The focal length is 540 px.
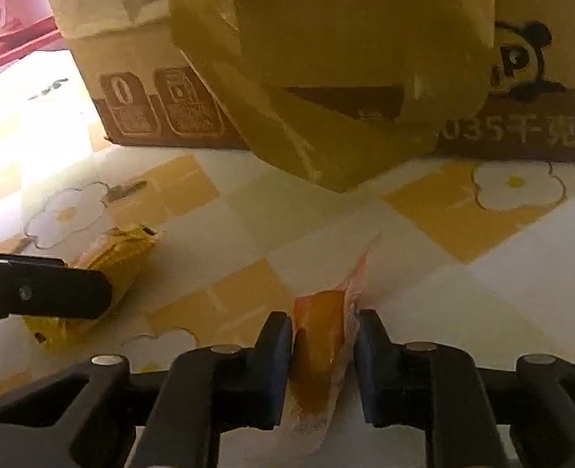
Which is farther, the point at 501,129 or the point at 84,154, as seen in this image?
the point at 84,154

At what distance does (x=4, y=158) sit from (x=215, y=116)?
0.206m

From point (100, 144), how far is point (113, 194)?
6.8 cm

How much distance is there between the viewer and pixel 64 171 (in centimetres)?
32.6

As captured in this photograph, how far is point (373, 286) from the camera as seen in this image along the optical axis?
0.633 feet

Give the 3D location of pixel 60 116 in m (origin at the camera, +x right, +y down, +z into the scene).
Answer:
(-0.184, -0.091, 0.404)

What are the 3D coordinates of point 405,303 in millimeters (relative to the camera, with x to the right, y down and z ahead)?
(40, 24, 182)

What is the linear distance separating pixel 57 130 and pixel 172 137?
142 millimetres

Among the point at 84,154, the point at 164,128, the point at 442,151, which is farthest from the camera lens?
the point at 84,154

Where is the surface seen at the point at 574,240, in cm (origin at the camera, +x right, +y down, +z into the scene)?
(10.5, 0.4, 18.0)

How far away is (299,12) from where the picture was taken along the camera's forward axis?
0.208 metres

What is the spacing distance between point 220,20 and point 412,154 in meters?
0.094

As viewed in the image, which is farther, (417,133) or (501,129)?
(501,129)

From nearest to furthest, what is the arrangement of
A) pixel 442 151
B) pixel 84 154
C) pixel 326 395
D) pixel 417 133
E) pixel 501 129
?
pixel 326 395, pixel 417 133, pixel 501 129, pixel 442 151, pixel 84 154

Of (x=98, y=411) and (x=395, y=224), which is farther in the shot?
(x=395, y=224)

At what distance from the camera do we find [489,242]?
0.192 metres

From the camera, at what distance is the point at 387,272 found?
196 mm

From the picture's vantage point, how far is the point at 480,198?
212mm

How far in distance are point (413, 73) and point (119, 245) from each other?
0.132 m

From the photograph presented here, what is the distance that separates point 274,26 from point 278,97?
0.042 metres

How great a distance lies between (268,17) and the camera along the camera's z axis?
214 mm

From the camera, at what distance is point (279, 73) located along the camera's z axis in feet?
0.760

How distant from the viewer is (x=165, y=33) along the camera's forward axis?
247 mm
